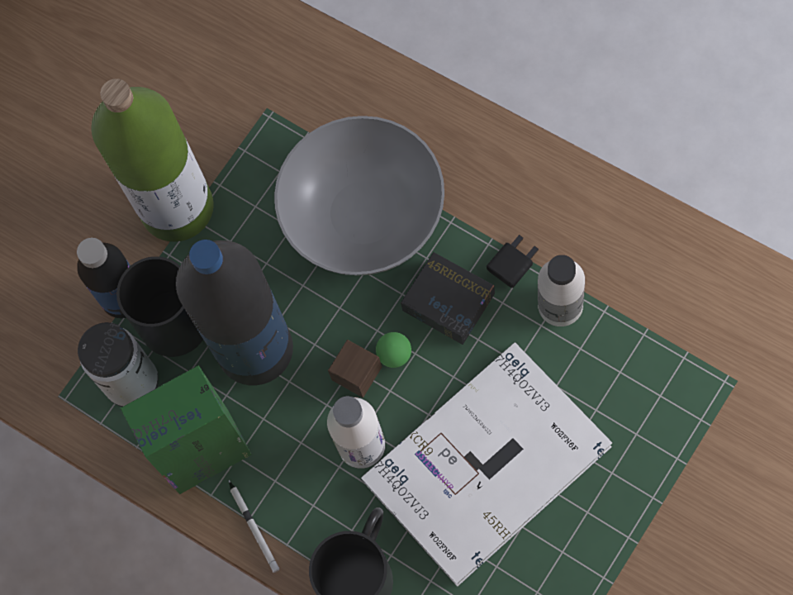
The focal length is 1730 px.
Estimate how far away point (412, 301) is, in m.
1.938
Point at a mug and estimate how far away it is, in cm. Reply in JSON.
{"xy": [157, 304], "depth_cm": 199.0}
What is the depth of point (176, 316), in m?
1.867
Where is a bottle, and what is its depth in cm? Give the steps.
Location: (151, 161)
Endpoints: (115, 176), (186, 141)
Span in the image = √((186 − 115)² + (176 − 141)²) = 79 px
Actual span ≈ 8.4 cm
Distance from the camera = focal length × actual span ÷ span in the image = 1730 × 8.4 ÷ 79 = 183.9 cm
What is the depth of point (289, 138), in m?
2.048
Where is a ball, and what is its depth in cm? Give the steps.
Location: (393, 349)
Endpoints: (393, 332), (393, 367)
Span in the image = 367 − 332 = 35 px
Actual span ≈ 3.9 cm
Distance from the camera = focal length × actual span ÷ span in the image = 1730 × 3.9 ÷ 35 = 192.8 cm
